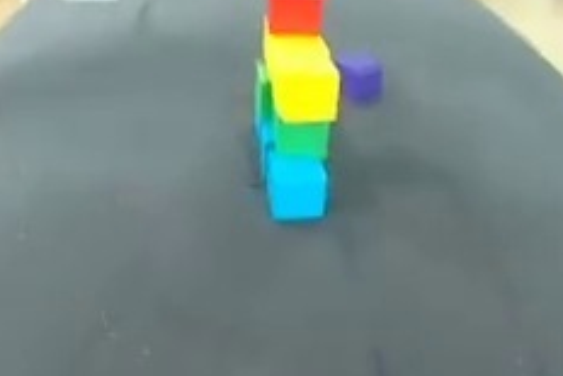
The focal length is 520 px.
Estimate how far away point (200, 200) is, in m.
0.316
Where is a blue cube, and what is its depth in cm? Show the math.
Position in the image: (294, 180)
Endpoints: (297, 156), (297, 219)
Apparent span = 219 - 156 = 63 px
Real span ≈ 3.7 cm
Depth = focal length · real span / apparent span = 520 · 3.7 / 63 = 30.5 cm
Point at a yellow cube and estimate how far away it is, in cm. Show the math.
Position in the image: (299, 66)
Endpoints: (270, 78), (338, 78)
Apparent span = 338 - 270 = 68 px
Real span ≈ 3.6 cm
Depth = focal length · real span / apparent span = 520 · 3.6 / 68 = 27.5 cm
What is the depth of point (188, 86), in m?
0.427
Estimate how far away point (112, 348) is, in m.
0.237
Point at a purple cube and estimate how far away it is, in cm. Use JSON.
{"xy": [360, 71], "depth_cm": 39.1}
